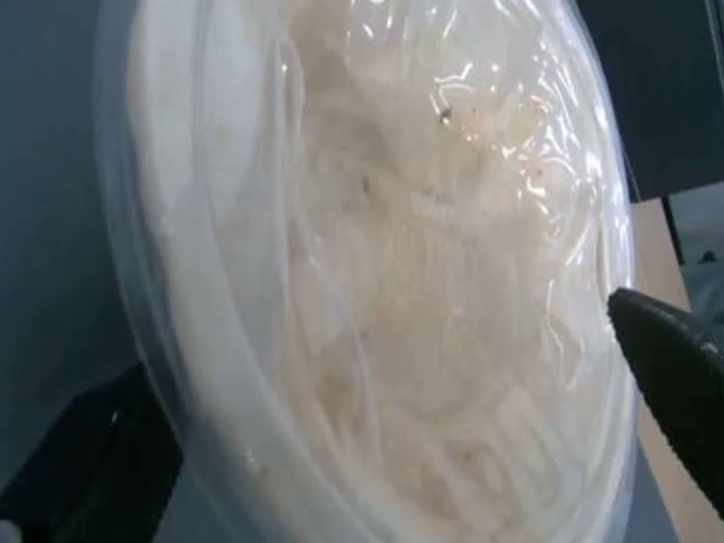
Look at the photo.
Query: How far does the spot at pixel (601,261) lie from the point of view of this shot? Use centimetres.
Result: approximately 18.8 centimetres
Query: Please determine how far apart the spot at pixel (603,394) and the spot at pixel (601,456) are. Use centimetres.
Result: approximately 1.9 centimetres
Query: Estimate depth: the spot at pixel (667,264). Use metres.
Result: approximately 0.570 metres
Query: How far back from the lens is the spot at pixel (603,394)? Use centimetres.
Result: approximately 18.0 centimetres
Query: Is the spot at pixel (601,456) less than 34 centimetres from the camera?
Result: yes
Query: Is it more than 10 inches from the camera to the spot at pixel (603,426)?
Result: no
